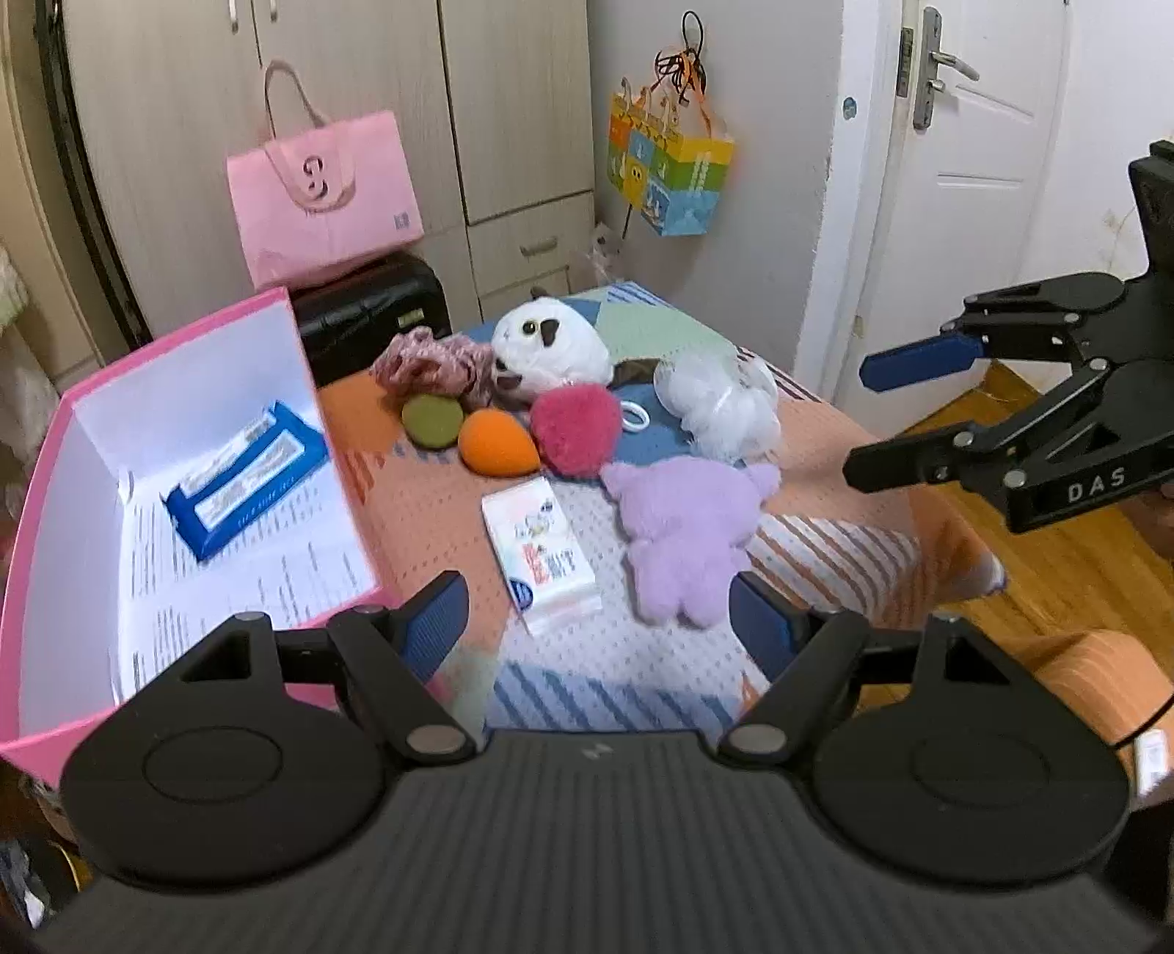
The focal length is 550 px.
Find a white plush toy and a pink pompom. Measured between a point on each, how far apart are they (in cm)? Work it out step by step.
White plush toy: pixel (544, 346), depth ~ 35.4 cm
Pink pompom: pixel (577, 422), depth ~ 33.3 cm
Offset across the image ~ 5.6 cm
Depth offset = 35.4 - 33.3 = 2.1 cm
Straight-line distance = sqrt(offset across the image**2 + depth offset**2) = sqrt(5.6**2 + 2.1**2) = 6.0 cm
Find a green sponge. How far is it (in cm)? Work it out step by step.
Pixel: (430, 419)
Opposite edges: (432, 395), (432, 449)
Size in the image = 449 - 395 = 54 px
Real size ~ 3.6 cm
Depth = focal length * real size / size in the image = 550 * 3.6 / 54 = 36.7 cm
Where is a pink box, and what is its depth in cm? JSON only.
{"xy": [177, 412], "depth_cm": 32.8}
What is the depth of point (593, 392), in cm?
34.2
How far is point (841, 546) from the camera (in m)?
0.299
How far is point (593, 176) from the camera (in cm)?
120.9
